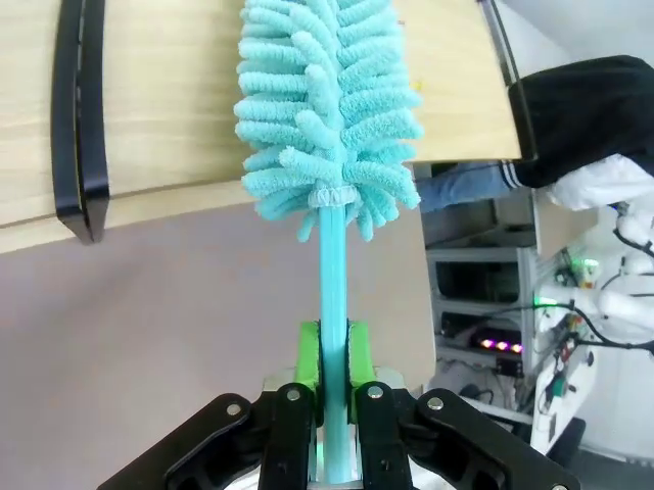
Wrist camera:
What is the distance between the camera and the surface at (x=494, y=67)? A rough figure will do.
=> About 34 cm from the camera.
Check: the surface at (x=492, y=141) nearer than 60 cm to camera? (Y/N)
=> Y
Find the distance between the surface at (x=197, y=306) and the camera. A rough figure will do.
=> Somewhere near 50 cm.
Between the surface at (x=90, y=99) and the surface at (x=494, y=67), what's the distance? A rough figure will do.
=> Roughly 38 cm.
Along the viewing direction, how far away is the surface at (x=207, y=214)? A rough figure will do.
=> 51 cm, roughly.
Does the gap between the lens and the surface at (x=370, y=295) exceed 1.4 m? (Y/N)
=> N
